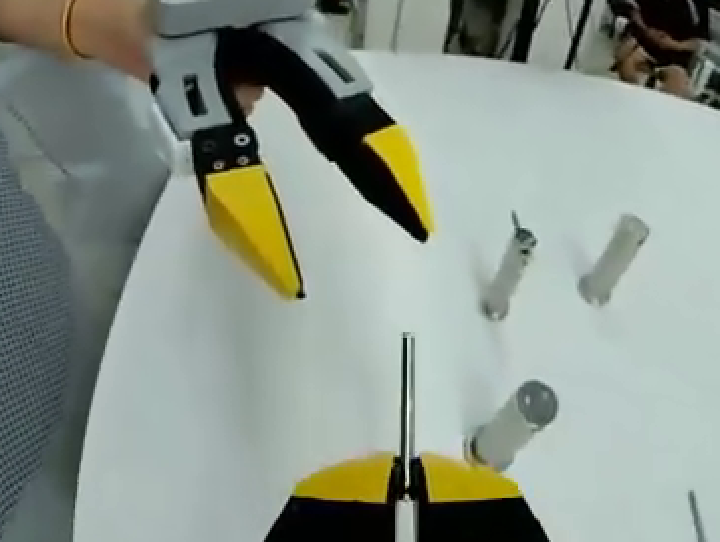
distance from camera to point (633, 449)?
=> 7.3 inches.
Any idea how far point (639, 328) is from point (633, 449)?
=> 3.5 inches.
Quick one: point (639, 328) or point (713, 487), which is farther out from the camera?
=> Point (639, 328).
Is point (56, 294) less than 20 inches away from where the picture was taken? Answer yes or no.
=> Yes.
